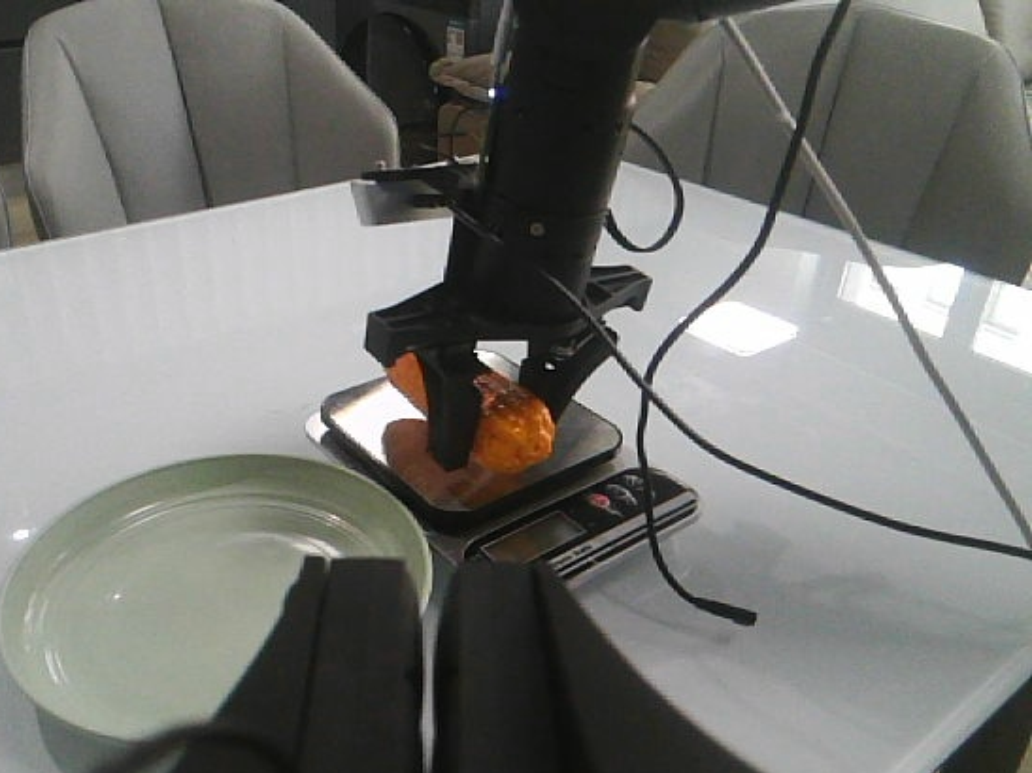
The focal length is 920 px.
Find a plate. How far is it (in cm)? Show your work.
Pixel: (140, 604)
Edge pixels: (15, 677), (377, 487)
Size in pixels = √((377 - 15)² + (677 - 487)²) = 409 px
True size ≈ 19.3 cm
Distance from the camera = focal length × true size / size in pixels = 920 × 19.3 / 409 = 43.4 cm
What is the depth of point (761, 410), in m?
0.634
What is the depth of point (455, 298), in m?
0.436
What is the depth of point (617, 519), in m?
0.489
